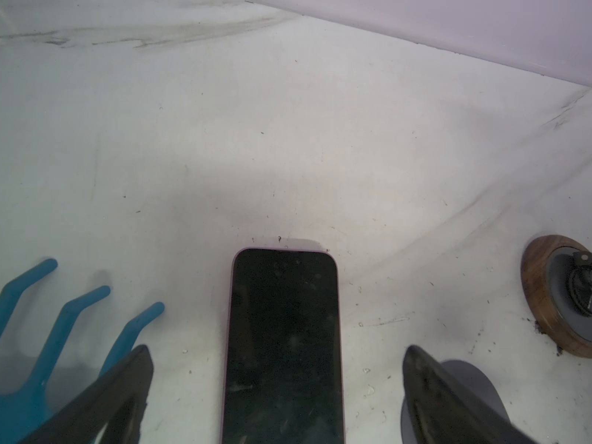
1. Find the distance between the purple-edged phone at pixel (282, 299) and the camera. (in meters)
Roughly 0.159 m.
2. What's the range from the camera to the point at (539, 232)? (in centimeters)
Maybe 24.4 cm.
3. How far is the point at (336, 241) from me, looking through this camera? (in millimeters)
It's about 190 mm away.
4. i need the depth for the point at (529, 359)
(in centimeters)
The depth is 20.3 cm.
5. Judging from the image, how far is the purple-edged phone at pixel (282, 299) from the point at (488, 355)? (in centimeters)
Just about 16.2 cm.
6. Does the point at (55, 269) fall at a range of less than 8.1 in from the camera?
yes
